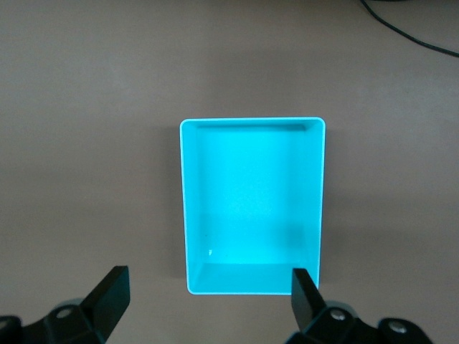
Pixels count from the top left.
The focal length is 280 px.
| the empty bin at column 252, row 205 left or right of hand | Right |
| the empty bin at column 252, row 205 forward distance from tips along the approach axis | 41.1 centimetres |
